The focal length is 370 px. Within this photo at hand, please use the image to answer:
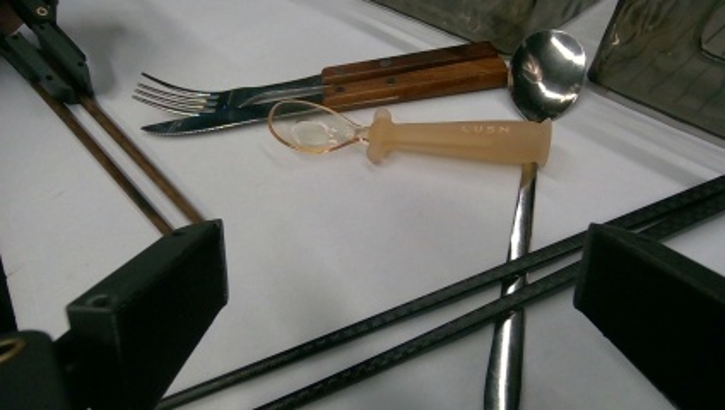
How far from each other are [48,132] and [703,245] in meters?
0.34

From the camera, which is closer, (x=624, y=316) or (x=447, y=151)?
(x=624, y=316)

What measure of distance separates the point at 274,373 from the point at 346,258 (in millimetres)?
48

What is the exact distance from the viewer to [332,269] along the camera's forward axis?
14.5 centimetres

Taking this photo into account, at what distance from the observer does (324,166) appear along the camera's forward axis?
17.9cm

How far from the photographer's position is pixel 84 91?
0.793 feet

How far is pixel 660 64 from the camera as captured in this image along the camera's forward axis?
0.517 ft

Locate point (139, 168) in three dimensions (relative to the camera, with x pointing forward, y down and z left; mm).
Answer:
(196, -20, 118)

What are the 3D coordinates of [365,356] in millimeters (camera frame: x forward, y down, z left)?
(124, 51, -1)

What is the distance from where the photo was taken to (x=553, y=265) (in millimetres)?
136

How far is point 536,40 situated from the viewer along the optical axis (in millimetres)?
182

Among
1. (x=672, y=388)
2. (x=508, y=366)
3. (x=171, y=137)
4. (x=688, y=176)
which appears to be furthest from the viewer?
(x=171, y=137)

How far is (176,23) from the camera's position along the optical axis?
11.76 inches

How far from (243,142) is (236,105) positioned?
0.094 ft

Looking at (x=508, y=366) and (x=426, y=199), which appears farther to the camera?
(x=426, y=199)

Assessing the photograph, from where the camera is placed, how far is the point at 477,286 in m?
0.13

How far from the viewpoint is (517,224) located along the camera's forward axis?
0.15 m

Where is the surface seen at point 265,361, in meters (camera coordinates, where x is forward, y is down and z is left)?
(0.126, 0.053, 0.033)

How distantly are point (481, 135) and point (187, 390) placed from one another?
146 millimetres

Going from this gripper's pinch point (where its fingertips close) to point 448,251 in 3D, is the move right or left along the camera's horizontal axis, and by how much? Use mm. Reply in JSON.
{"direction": "right", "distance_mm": 24}

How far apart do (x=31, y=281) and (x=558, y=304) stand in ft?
0.70

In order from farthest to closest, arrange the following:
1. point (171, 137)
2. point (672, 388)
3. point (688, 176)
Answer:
point (171, 137)
point (688, 176)
point (672, 388)

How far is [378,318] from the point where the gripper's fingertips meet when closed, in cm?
3.7

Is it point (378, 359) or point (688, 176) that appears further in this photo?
point (688, 176)

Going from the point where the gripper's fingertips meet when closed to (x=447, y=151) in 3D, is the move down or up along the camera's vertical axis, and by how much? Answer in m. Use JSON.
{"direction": "up", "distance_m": 0.031}

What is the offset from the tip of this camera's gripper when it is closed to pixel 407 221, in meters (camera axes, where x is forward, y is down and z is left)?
(0.042, 0.000, -0.010)

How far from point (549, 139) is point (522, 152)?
1.2cm
